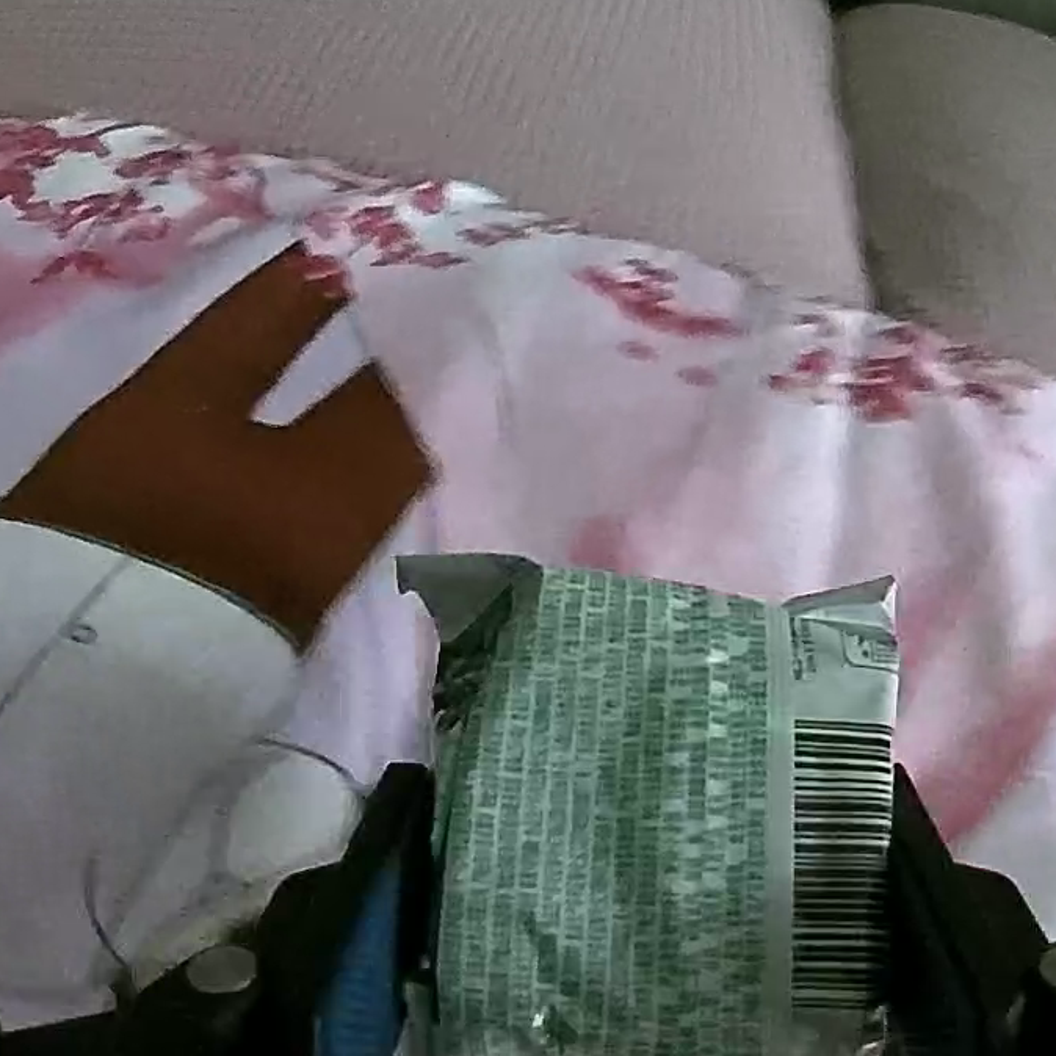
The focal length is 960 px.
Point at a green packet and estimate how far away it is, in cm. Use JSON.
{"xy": [661, 768], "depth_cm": 10.1}
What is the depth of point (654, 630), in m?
0.111
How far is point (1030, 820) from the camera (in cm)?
19.0
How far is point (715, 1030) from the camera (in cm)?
8.9
